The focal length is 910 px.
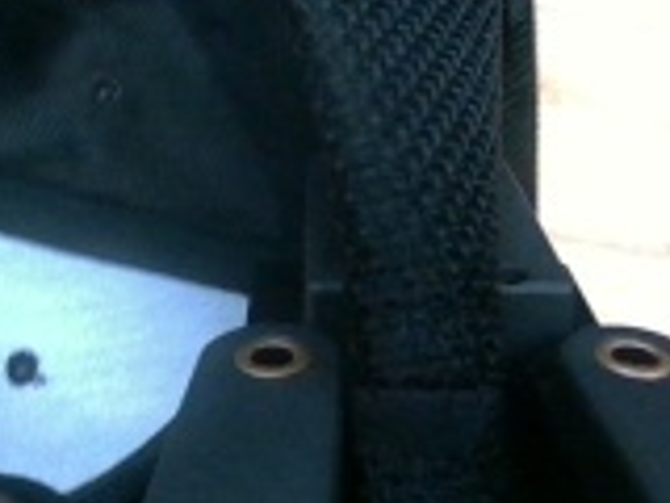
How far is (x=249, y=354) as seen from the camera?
7.8 cm

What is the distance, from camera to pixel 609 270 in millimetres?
284

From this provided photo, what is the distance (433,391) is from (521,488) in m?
0.01

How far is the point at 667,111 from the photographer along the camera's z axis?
13.44 inches

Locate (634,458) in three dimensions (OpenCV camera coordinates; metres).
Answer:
(0.020, 0.014, 0.063)

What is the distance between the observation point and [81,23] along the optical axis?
0.589 feet

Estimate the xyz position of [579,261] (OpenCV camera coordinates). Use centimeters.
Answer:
(7.5, 0.3, 28.3)

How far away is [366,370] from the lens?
0.08 meters

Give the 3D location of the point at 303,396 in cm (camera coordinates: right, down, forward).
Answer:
(-0.3, 1.1, 7.2)

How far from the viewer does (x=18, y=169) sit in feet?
0.61

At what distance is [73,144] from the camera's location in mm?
186

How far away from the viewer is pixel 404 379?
7.9 centimetres

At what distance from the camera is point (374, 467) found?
77 mm
